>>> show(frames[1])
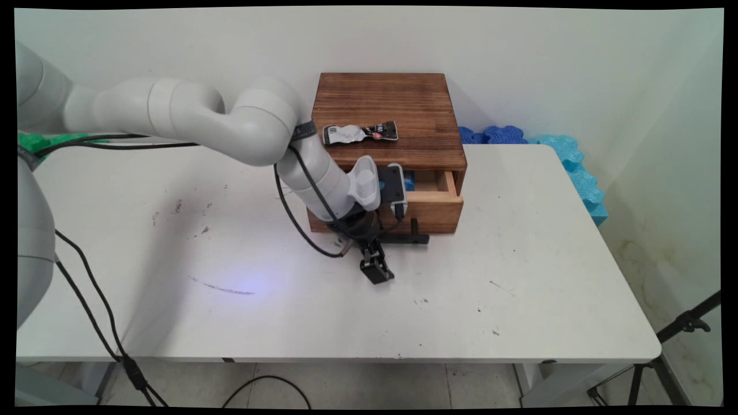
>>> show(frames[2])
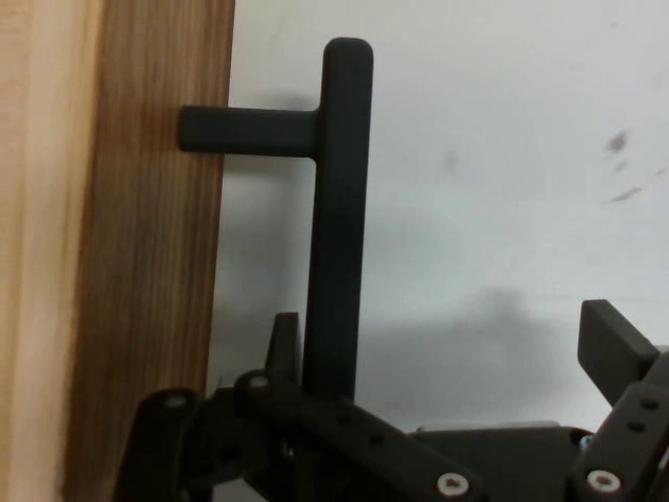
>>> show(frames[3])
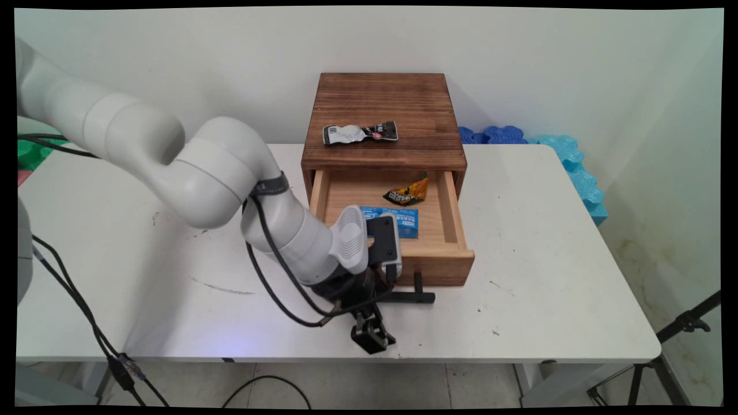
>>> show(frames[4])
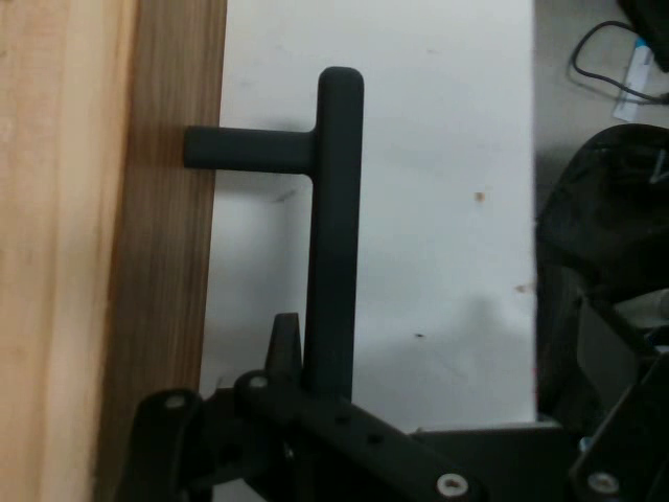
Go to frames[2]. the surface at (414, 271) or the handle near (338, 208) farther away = surface at (414, 271)
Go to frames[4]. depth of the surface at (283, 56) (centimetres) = 26.9
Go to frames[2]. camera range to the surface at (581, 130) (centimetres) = 23.7
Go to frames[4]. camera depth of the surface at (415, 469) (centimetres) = 9.9
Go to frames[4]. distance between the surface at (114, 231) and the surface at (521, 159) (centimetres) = 18.6
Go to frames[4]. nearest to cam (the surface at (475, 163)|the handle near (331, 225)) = handle near (331, 225)
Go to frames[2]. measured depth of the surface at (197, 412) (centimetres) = 12.5
